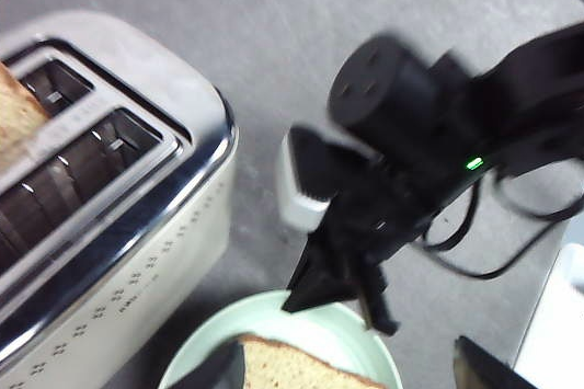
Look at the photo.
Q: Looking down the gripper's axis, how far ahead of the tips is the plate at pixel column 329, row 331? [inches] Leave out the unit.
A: 11.2
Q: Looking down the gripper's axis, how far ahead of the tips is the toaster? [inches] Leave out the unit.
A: 6.2
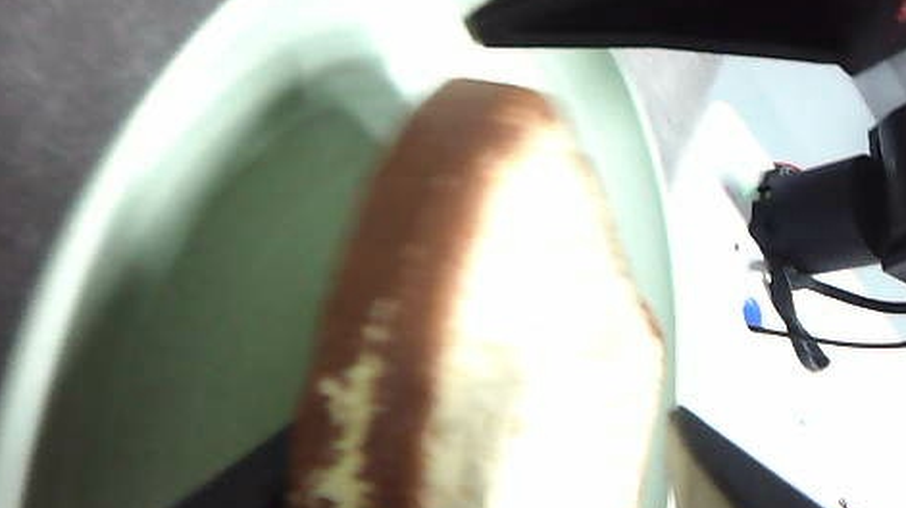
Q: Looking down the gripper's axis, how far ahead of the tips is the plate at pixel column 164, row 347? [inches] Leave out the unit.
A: 0.2
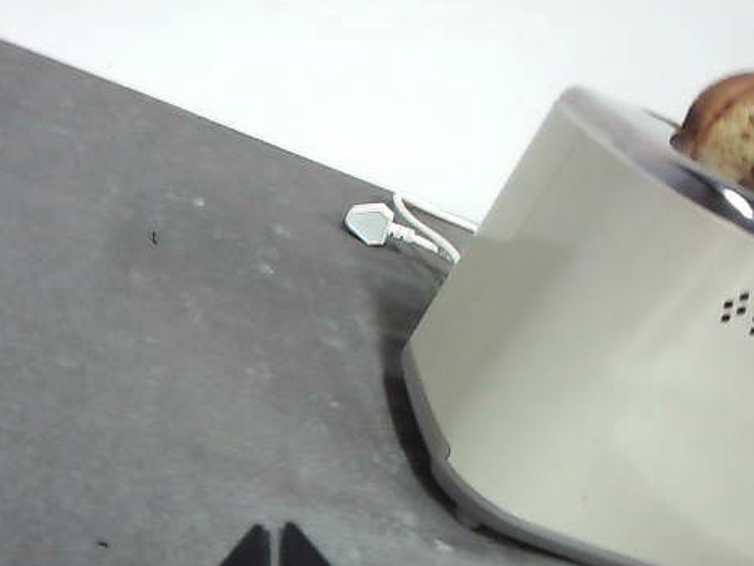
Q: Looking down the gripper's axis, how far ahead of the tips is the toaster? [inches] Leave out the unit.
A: 6.9
